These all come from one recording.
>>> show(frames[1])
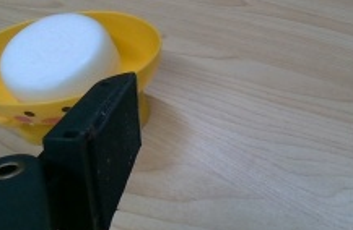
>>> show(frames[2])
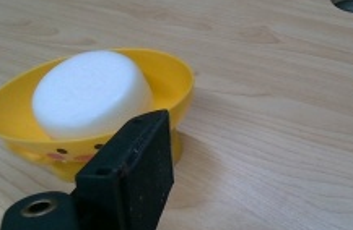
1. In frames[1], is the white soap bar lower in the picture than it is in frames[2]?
no
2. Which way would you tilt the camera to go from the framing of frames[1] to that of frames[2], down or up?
up
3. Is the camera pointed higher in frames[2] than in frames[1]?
yes
